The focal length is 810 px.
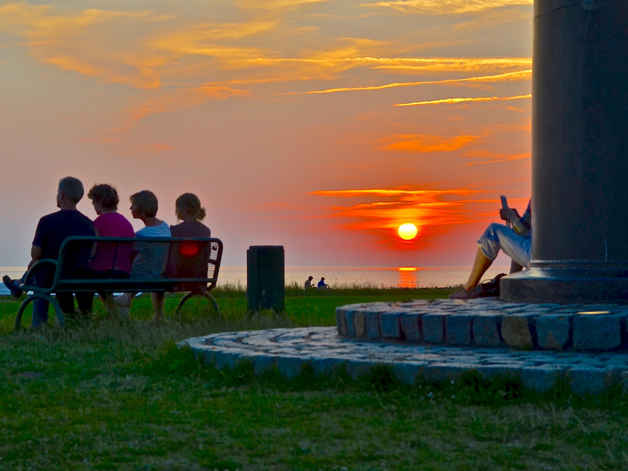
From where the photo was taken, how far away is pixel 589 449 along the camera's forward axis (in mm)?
3670

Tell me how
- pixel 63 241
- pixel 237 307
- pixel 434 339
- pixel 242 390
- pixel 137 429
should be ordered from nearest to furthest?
1. pixel 137 429
2. pixel 242 390
3. pixel 434 339
4. pixel 63 241
5. pixel 237 307

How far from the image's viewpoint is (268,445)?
3717 millimetres

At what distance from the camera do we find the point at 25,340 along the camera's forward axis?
7569 mm

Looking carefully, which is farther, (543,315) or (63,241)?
(63,241)

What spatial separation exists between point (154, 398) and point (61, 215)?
412 centimetres

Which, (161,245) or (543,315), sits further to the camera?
(161,245)

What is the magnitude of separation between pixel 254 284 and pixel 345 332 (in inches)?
127

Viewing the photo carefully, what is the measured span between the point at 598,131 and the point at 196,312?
4853 millimetres

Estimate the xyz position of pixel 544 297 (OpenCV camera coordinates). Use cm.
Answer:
(197, 53, 692)

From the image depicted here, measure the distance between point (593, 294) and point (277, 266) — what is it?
444 cm

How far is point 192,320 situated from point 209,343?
85.9 inches

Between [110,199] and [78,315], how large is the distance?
1.53 metres

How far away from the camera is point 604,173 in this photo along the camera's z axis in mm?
6685

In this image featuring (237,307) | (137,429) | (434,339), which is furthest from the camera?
(237,307)

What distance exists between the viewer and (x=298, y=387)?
5.10m

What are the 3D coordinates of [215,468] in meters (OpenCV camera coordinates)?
(-0.41, 0.97, 3.35)

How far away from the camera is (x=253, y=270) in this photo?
10.1m

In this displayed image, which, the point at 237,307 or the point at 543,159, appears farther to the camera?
the point at 237,307

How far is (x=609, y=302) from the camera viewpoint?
660cm

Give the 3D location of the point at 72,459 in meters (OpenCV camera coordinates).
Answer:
(-1.06, 0.99, 3.53)

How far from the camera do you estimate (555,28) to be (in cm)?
700

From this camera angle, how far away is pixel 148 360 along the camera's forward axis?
6.27 m
